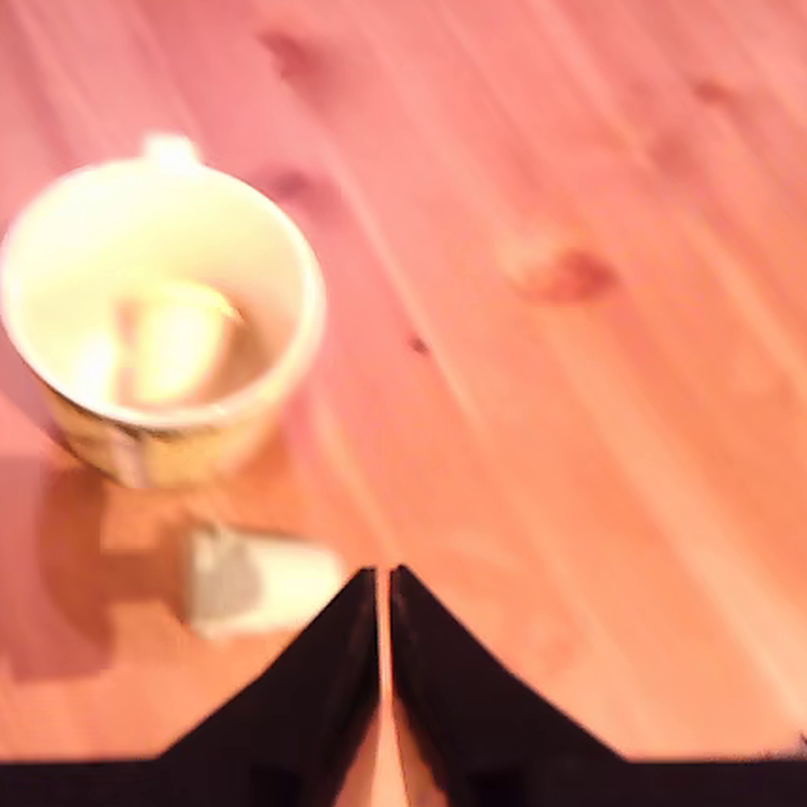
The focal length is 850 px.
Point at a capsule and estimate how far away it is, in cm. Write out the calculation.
Position in the image: (253, 579)
Edge pixels: (264, 534), (264, 632)
Span in the image = 632 - 534 = 98 px
True span: about 2.9 cm
Depth = focal length * true span / span in the image = 850 * 2.9 / 98 = 25.2 cm
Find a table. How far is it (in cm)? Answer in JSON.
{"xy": [643, 381], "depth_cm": 33.6}
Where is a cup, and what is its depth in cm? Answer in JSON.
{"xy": [155, 323], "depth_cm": 27.2}
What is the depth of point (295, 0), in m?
0.386
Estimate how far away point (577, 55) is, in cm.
40.2
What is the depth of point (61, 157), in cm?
33.2
